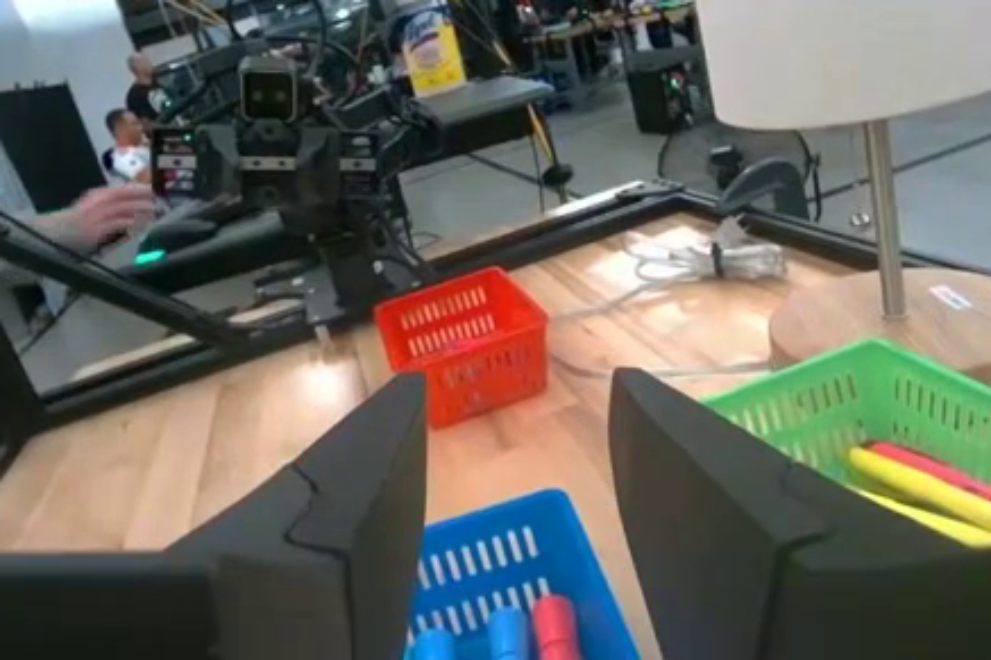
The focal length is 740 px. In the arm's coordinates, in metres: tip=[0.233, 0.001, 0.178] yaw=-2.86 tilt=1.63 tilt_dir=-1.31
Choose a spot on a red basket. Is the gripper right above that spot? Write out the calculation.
Red basket: at (488, 357)
Where the gripper would land: below the picture
Error right in the picture ~ -0.027 m
Error up in the picture ~ 0.367 m
Picture right, in the arm's axes = (cos(yaw), sin(yaw)) = (cos(-2.86), sin(-2.86)) = (-0.961, -0.278)
Picture up, in the arm's axes = (-sin(yaw), cos(yaw)) = (0.278, -0.961)
Move = error right * picture right + error up * picture up = -0.027 * (-0.961, -0.278) + 0.367 * (0.278, -0.961) = (0.128, -0.345) m
Goal = tip + move = (0.233, 0.001) + (0.128, -0.345) = (0.361, -0.344) m
Length of the move = sqrt(0.128**2 + (-0.345)**2) = 0.368 m
Lined up (within 0.02 m)? 0.368 >= 0.02, so no
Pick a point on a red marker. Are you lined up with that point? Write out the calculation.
Red marker: at (554, 618)
Where the gripper would land: below the picture
Error right in the picture ~ -0.016 m
Error up in the picture ~ 0.153 m
Picture right, in the arm's axes = (cos(yaw), sin(yaw)) = (cos(-2.86), sin(-2.86)) = (-0.961, -0.278)
Picture up, in the arm's axes = (-sin(yaw), cos(yaw)) = (0.278, -0.961)
Move = error right * picture right + error up * picture up = -0.016 * (-0.961, -0.278) + 0.153 * (0.278, -0.961) = (0.058, -0.143) m
Goal = tip + move = (0.233, 0.001) + (0.058, -0.143) = (0.291, -0.142) m
Length of the move = sqrt(0.058**2 + (-0.143)**2) = 0.154 m
Lined up (within 0.02 m)? 0.154 >= 0.02, so no
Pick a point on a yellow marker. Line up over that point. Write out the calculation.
Yellow marker: at (921, 486)
Where the gripper would land: below the picture
Error right in the picture ~ 0.148 m
Error up in the picture ~ 0.169 m
Picture right, in the arm's axes = (cos(yaw), sin(yaw)) = (cos(-2.86), sin(-2.86)) = (-0.961, -0.278)
Picture up, in the arm's axes = (-sin(yaw), cos(yaw)) = (0.278, -0.961)
Move = error right * picture right + error up * picture up = 0.148 * (-0.961, -0.278) + 0.169 * (0.278, -0.961) = (-0.095, -0.204) m
Goal = tip + move = (0.233, 0.001) + (-0.095, -0.204) = (0.138, -0.203) m
Length of the move = sqrt((-0.095)**2 + (-0.204)**2) = 0.225 m
Lined up to begin with (within 0.02 m)? 0.225 >= 0.02, so no
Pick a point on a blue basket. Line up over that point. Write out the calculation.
Blue basket: at (509, 554)
Where the gripper would land: below the picture
Error right in the picture ~ -0.029 m
Error up in the picture ~ 0.173 m
Picture right, in the arm's axes = (cos(yaw), sin(yaw)) = (cos(-2.86), sin(-2.86)) = (-0.961, -0.278)
Picture up, in the arm's axes = (-sin(yaw), cos(yaw)) = (0.278, -0.961)
Move = error right * picture right + error up * picture up = -0.029 * (-0.961, -0.278) + 0.173 * (0.278, -0.961) = (0.076, -0.158) m
Goal = tip + move = (0.233, 0.001) + (0.076, -0.158) = (0.309, -0.157) m
Length of the move = sqrt(0.076**2 + (-0.158)**2) = 0.175 m
Lined up to begin with (within 0.02 m)? 0.175 >= 0.02, so no
